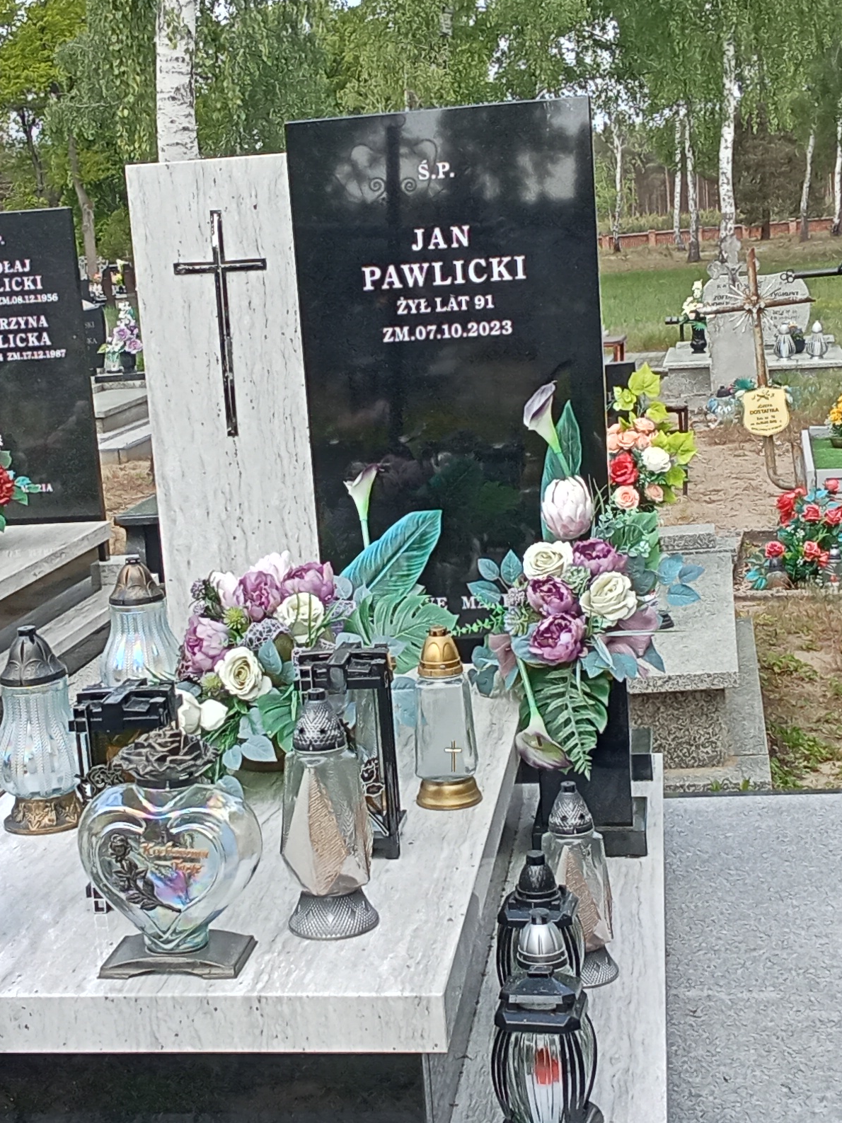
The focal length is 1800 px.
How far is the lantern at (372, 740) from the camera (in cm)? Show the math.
Opposite edges: (357, 644), (372, 853)
Real size ≈ 34.7 cm
Apparent size = √((372 - 357)² + (853 - 644)²) = 210 px
Distance = focal length × real size / apparent size = 1800 × 34.7 / 210 = 297.4 cm
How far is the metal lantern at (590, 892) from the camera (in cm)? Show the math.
Opposite edges: (558, 795), (614, 980)
Real size ≈ 33.2 cm
Apparent size = √((614 - 558)² + (980 - 795)²) = 193 px
Distance = focal length × real size / apparent size = 1800 × 33.2 / 193 = 309.6 cm
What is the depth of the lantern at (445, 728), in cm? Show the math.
Opposite edges: (445, 629), (445, 810)
Real size ≈ 30.5 cm
Apparent size = 810 - 629 = 181 px
Distance = focal length × real size / apparent size = 1800 × 30.5 / 181 = 303.3 cm
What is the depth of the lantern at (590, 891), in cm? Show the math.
Opposite edges: (559, 790), (616, 978)
Real size ≈ 33.7 cm
Apparent size = √((616 - 559)² + (978 - 790)²) = 196 px
Distance = focal length × real size / apparent size = 1800 × 33.7 / 196 = 309.5 cm
